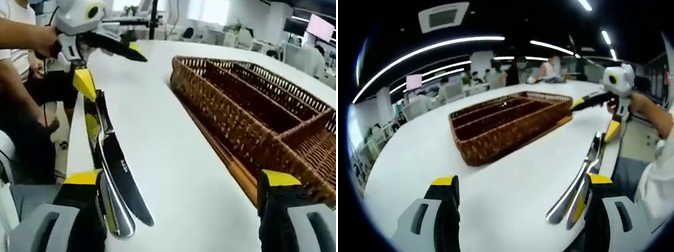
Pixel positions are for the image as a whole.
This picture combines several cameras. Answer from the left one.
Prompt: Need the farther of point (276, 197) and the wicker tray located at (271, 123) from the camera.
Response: the wicker tray located at (271, 123)

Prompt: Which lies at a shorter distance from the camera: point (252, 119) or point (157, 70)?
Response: point (252, 119)

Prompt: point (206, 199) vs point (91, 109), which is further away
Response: point (91, 109)

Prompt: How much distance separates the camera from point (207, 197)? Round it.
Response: 14cm

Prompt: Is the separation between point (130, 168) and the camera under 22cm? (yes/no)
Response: yes

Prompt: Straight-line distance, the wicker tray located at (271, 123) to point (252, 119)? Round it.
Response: 9cm

